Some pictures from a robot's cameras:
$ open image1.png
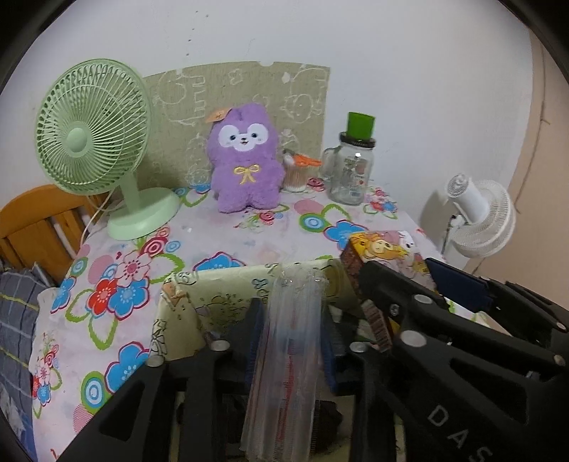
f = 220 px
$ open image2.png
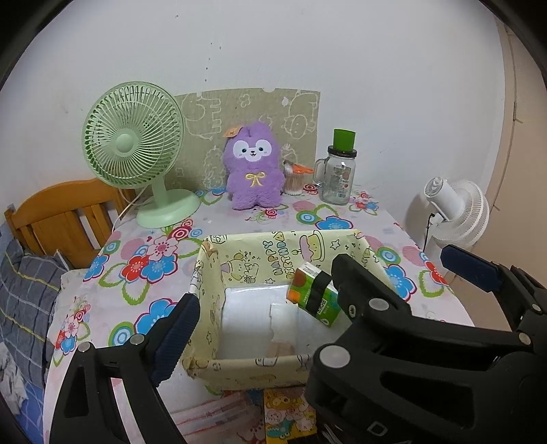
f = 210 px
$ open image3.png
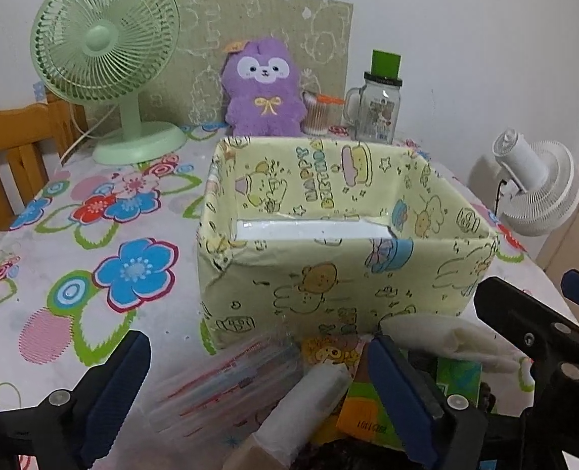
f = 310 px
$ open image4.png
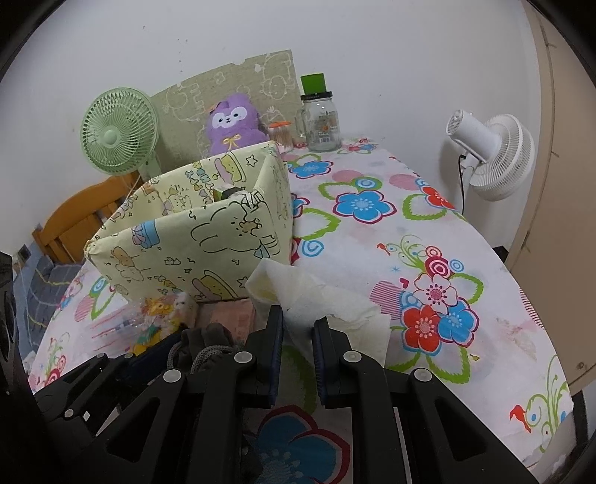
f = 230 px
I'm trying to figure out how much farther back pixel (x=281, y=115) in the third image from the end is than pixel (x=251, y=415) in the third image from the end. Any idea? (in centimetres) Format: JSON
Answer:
{"value_cm": 33.6}
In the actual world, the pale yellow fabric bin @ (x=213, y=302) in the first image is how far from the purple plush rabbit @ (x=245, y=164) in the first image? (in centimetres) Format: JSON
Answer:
{"value_cm": 26.5}
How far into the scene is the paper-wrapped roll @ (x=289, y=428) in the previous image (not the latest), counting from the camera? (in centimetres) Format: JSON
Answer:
{"value_cm": 13.5}
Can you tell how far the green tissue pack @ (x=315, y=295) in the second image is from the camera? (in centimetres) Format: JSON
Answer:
{"value_cm": 23.9}
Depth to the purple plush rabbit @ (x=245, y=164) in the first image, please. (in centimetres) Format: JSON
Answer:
{"value_cm": 35.4}
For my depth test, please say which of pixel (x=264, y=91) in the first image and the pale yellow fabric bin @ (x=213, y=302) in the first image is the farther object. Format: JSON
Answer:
{"value": "pixel (x=264, y=91) in the first image"}
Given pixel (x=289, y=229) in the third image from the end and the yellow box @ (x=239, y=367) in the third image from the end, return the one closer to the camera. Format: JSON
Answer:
{"value": "yellow box @ (x=239, y=367) in the third image from the end"}
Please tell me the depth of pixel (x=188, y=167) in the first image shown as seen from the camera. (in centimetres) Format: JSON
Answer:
{"value_cm": 44.5}
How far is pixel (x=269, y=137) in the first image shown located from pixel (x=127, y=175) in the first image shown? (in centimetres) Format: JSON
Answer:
{"value_cm": 25.8}
